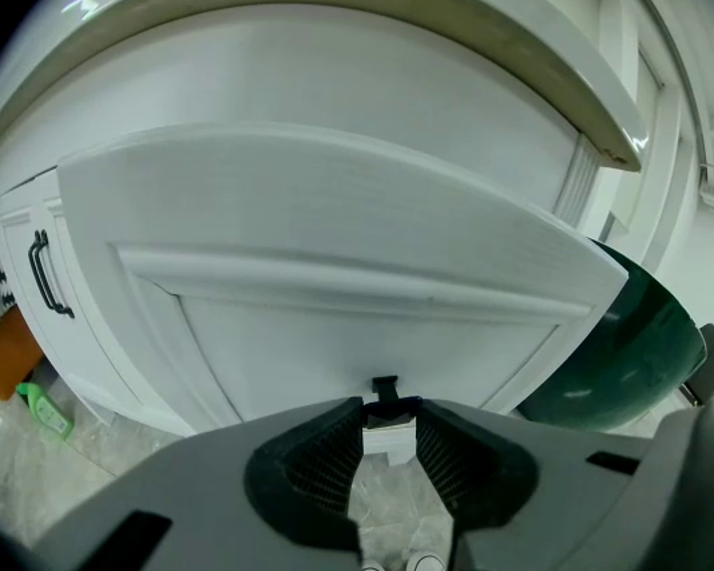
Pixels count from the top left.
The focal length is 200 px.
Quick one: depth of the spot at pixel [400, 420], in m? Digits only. 0.09
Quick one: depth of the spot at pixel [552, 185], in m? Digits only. 0.12
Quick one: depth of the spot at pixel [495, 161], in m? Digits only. 0.12
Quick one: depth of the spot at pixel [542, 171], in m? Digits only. 0.11
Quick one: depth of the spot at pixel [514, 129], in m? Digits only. 0.10
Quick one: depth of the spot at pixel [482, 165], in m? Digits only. 0.12
